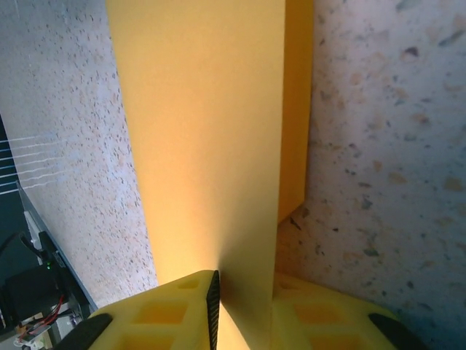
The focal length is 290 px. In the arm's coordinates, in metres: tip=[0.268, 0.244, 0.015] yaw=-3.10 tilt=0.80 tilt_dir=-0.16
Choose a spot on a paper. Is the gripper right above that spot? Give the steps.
Paper: at (204, 146)
Where the gripper would land: (238, 283)
Error right in the picture ≈ -0.013 m
Error up in the picture ≈ 0.044 m
Picture right, in the arm's axes = (cos(yaw), sin(yaw)) = (cos(-3.10), sin(-3.10)) = (-0.999, -0.042)
Picture up, in the arm's axes = (-sin(yaw), cos(yaw)) = (0.042, -0.999)
Move = error right · picture right + error up · picture up = -0.013 · (-0.999, -0.042) + 0.044 · (0.042, -0.999) = (0.015, -0.043) m
Goal = tip + move = (0.268, 0.244) + (0.015, -0.043) = (0.283, 0.201) m
Length of the move = √(0.015² + (-0.043)²) = 0.046 m
Lined up (within 0.02 m)? 0.046 ≥ 0.02, so no
